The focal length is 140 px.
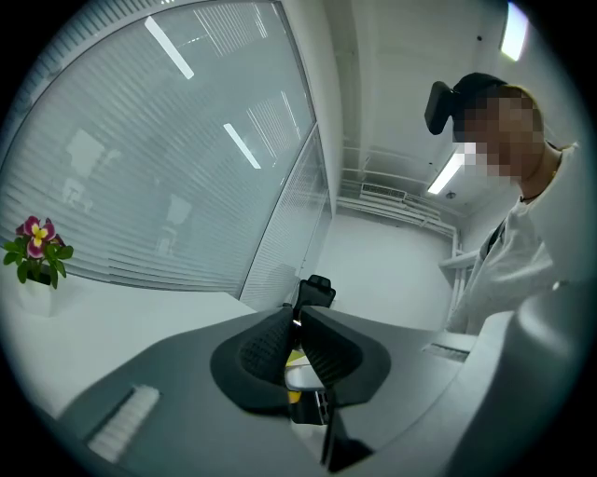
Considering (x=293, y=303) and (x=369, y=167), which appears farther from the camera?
(x=369, y=167)

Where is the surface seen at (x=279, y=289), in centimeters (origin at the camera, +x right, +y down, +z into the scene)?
(-19.1, 51.8, 132.4)

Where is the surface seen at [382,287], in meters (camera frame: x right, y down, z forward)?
(1.721, 1.046, 2.550)

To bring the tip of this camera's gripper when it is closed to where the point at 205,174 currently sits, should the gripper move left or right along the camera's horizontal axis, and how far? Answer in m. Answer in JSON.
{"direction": "left", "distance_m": 0.356}

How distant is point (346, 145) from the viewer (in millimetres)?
2349

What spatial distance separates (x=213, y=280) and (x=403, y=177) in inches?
123.35

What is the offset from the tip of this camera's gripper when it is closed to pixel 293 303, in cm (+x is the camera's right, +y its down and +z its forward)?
(-8.2, 84.3, 167.2)

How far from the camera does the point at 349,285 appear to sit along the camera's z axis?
2.686 m

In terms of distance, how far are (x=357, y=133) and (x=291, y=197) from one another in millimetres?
2082

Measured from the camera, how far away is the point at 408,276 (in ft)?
8.244

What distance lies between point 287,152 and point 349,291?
267.7cm

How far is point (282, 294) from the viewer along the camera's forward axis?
1.422 m

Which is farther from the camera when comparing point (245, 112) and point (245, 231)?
point (245, 231)

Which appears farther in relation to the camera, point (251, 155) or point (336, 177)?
point (336, 177)

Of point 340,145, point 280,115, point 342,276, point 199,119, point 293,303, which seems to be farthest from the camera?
point 342,276

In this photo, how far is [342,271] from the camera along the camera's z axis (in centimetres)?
280.0

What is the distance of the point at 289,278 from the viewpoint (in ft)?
4.966

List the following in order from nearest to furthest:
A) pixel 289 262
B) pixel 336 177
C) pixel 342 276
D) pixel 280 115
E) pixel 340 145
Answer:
1. pixel 280 115
2. pixel 289 262
3. pixel 340 145
4. pixel 336 177
5. pixel 342 276

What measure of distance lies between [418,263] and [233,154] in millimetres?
3677

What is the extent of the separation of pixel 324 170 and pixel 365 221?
1.910 m

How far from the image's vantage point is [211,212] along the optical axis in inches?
20.32

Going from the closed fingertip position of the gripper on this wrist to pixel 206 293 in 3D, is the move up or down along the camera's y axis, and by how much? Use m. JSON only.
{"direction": "down", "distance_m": 0.194}

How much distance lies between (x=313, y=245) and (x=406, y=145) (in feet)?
7.541

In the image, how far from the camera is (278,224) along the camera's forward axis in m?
1.007

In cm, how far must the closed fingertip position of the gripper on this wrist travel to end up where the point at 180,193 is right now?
52.5

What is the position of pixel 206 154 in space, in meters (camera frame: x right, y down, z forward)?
(-0.338, -0.303, 0.419)

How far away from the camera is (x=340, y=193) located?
3.153m
